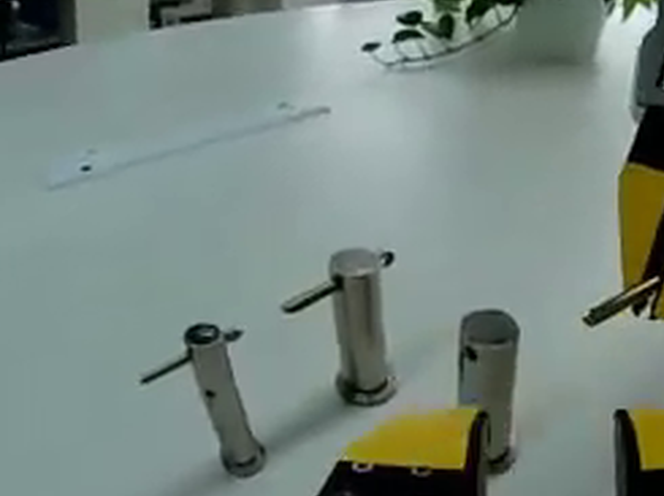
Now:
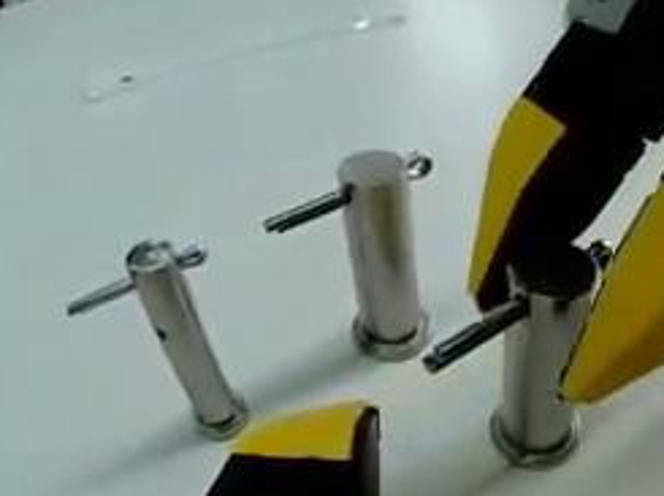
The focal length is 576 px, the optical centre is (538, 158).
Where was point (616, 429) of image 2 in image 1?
[545, 444]
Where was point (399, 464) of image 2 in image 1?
hidden
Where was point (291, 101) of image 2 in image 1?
[243, 193]
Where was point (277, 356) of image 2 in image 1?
[282, 408]
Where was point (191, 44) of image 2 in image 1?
[137, 134]
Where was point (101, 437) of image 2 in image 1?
[143, 485]
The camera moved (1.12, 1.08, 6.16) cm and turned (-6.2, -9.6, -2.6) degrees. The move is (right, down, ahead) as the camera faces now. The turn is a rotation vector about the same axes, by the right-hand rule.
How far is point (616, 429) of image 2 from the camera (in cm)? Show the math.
Same point in image 1: (545, 444)
Lens distortion: too large to triangulate
Depth ≈ 15.8 cm
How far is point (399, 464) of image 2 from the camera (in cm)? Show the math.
Same point in image 1: hidden, so can't triangulate
Depth ≈ 14.0 cm
